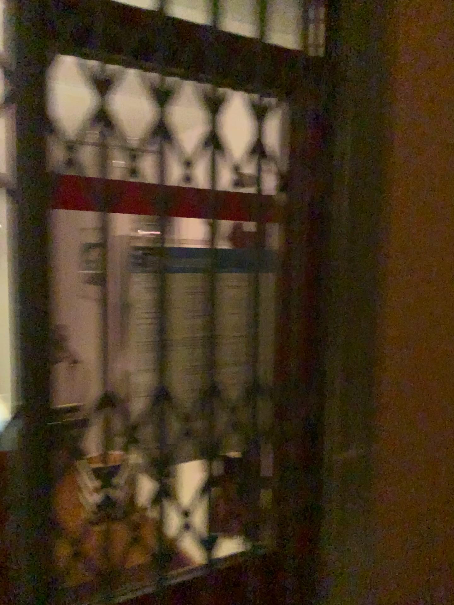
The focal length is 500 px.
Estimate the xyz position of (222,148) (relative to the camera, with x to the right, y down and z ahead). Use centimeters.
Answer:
(-2, -60, 206)

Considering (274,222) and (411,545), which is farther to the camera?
(411,545)

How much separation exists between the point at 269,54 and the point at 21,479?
46.8 inches

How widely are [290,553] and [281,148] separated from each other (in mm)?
1191

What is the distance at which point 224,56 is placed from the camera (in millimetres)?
1250

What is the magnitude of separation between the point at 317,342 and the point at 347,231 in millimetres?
332

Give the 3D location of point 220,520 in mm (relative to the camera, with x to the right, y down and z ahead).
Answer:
(-16, 578, 1301)

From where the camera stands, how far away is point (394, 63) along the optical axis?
138 cm

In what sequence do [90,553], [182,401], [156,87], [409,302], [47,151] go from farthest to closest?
1. [156,87]
2. [409,302]
3. [182,401]
4. [90,553]
5. [47,151]

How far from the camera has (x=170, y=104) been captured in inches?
75.3

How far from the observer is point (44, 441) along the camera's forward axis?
109 centimetres

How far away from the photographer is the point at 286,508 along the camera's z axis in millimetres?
1442

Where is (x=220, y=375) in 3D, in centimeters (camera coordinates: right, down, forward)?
(-2, 22, 142)

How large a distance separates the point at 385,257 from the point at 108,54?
89cm

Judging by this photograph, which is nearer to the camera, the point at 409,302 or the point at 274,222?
the point at 274,222

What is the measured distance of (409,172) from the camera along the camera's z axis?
1.47 m

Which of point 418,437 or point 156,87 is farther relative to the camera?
point 156,87

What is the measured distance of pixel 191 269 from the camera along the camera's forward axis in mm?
1312

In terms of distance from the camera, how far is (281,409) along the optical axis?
1418mm

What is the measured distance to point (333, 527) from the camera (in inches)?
58.8

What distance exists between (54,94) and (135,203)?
0.92 ft

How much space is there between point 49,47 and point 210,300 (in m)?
0.71

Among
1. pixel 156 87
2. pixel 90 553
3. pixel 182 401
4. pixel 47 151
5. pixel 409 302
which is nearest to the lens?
pixel 47 151
